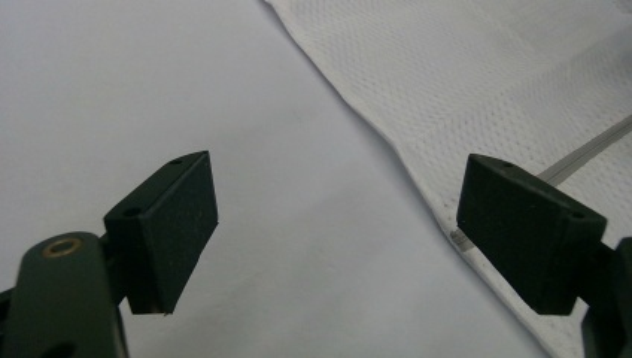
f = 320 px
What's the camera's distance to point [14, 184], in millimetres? Roughly 160 millimetres
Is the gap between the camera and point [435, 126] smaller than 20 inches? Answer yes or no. Yes
